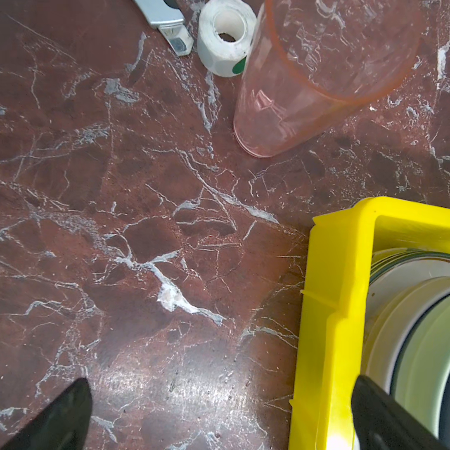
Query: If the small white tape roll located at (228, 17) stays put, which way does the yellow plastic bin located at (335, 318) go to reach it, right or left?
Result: left
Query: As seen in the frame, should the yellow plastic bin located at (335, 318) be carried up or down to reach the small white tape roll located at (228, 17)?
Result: up
